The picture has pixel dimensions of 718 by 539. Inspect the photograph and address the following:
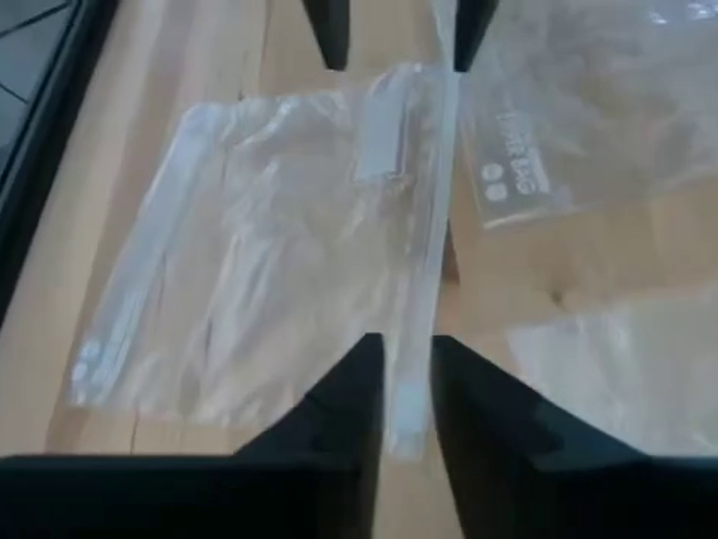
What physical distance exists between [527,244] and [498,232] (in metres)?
0.011

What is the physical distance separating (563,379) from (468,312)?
3.7 centimetres

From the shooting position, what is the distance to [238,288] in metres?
0.206

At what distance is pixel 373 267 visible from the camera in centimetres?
18.7

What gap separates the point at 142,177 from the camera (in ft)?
0.886

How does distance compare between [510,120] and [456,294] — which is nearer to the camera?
[456,294]

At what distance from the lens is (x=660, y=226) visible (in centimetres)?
15.4

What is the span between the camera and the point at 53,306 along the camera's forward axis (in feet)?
0.807

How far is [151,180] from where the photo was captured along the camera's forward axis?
26.6 cm

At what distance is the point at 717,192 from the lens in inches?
5.98

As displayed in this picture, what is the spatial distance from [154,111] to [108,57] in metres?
0.102

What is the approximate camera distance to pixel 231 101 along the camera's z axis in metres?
0.274

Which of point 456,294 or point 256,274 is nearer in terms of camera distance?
point 456,294

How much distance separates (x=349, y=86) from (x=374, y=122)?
33 millimetres

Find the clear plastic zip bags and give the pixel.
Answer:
[262,255]

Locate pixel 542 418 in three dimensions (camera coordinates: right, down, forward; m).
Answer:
(0.025, 0.021, 0.066)

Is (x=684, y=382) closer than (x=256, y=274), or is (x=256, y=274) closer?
(x=684, y=382)

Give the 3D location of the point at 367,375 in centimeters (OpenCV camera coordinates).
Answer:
(0.1, 1.8, 8.2)
